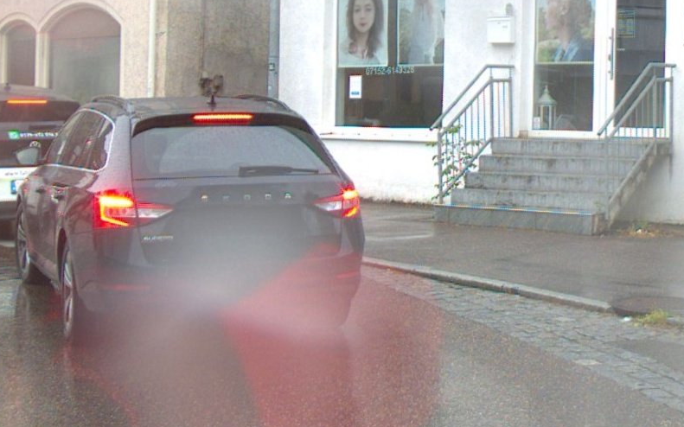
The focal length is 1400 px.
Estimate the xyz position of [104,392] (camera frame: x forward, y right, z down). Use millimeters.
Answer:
(7989, -1296, 935)

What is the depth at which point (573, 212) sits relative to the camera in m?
15.1

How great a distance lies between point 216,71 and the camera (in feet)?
75.0

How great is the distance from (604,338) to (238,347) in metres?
2.41

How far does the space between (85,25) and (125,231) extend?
52.8 ft

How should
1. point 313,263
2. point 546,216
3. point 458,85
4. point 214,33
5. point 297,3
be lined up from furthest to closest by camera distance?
point 214,33 > point 297,3 > point 458,85 > point 546,216 > point 313,263

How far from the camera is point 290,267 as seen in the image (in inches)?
326

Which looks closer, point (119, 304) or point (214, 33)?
point (119, 304)

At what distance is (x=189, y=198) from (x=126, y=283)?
1.90 feet

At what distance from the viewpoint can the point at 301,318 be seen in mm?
8282

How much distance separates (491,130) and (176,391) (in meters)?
10.3

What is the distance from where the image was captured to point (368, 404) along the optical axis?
8213 millimetres

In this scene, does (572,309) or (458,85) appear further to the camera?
(458,85)

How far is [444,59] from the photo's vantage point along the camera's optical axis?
1824 cm

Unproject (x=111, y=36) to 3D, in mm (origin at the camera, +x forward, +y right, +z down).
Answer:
(23318, -3761, -2772)

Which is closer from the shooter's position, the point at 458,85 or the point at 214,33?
the point at 458,85

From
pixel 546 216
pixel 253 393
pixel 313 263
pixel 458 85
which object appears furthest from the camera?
pixel 458 85

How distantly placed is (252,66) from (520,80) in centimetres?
723

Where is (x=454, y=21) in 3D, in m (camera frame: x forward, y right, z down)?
(18.10, 1.46, -2.39)

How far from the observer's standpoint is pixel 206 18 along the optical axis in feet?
74.0

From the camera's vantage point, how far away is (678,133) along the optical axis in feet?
52.3

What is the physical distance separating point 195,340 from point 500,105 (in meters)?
9.70

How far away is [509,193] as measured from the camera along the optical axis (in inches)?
627
